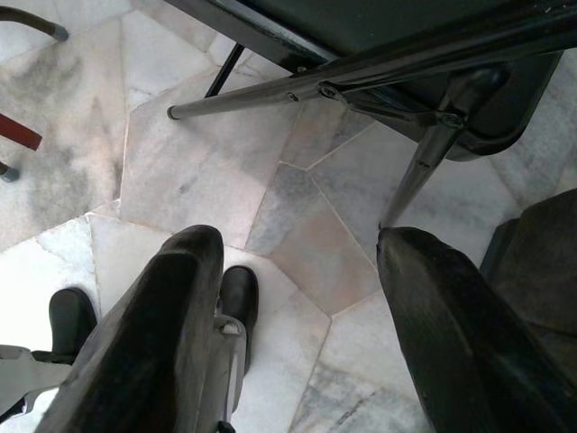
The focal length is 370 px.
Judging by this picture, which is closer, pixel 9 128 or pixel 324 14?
pixel 324 14

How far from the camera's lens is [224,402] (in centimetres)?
33.4

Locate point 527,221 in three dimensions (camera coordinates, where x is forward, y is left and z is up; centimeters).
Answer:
(57.0, -38.2, -1.5)

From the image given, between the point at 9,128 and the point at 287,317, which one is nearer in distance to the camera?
the point at 9,128

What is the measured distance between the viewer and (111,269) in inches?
25.26

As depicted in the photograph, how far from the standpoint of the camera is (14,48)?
2.165 ft

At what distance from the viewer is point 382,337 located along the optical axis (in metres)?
0.648

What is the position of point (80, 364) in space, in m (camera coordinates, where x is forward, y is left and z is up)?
(0.059, 0.034, -0.025)

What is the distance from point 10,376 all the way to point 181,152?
40.5 cm

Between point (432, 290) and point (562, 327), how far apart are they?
1.540ft

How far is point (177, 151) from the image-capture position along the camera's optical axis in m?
0.659

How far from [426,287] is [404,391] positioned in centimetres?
67.1

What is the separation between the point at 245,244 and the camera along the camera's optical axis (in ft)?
2.143

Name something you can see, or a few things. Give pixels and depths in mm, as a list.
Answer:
- marble floor (208, 180): 658 mm

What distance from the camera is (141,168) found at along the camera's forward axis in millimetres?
655

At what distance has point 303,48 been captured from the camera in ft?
0.854

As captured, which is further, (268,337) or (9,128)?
(268,337)

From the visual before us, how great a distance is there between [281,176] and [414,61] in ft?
1.649
